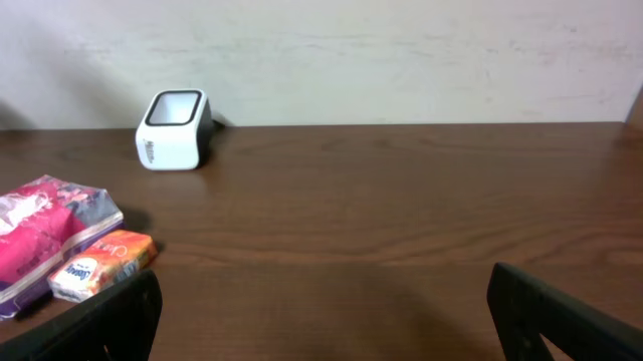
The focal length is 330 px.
Input: camera to pixel column 94, row 66 distance pls
Reply in plain English.
Output: 564 mm from the camera.
Input: Looking at this photo, what's the depth of pixel column 266, row 104? Reply in plain English.
Output: Somewhere near 595 mm.
Input: How far off is pixel column 249, row 151 from whoever took this picture? Reply in plain English.
Output: I'd estimate 529 mm.
Input: Which of the two, pixel column 332, row 313 or pixel column 503, row 247, is further from the camera? Reply in plain English.
Output: That's pixel column 503, row 247.
